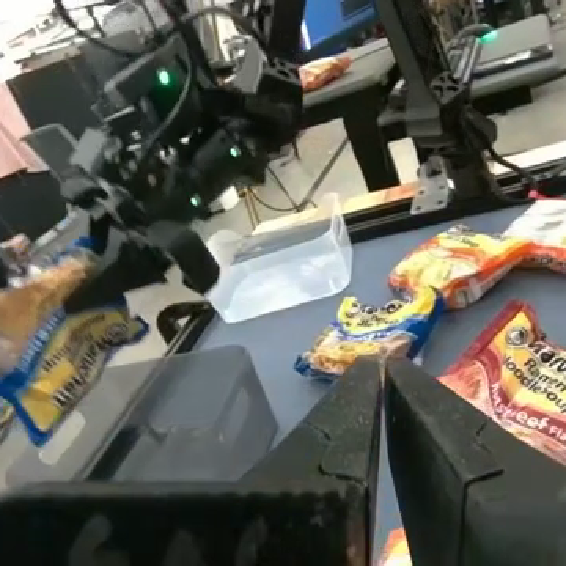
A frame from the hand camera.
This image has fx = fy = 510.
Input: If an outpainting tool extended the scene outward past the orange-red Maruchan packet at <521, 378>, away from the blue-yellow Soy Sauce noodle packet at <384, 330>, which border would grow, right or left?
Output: Right.
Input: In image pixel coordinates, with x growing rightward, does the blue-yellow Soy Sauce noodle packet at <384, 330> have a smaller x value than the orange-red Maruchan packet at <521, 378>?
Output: Yes.
